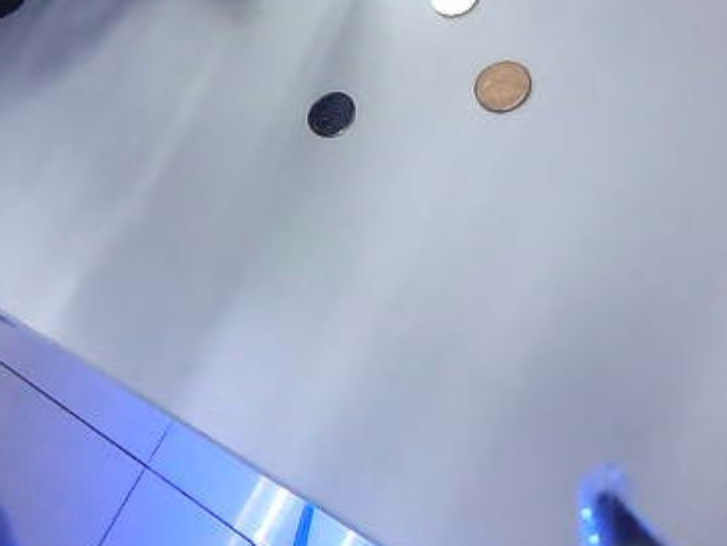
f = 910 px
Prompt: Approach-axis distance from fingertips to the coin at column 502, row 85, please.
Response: 0.22 m

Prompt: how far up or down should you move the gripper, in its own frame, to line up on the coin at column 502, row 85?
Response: 0.07 m down

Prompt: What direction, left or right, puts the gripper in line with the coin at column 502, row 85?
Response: right

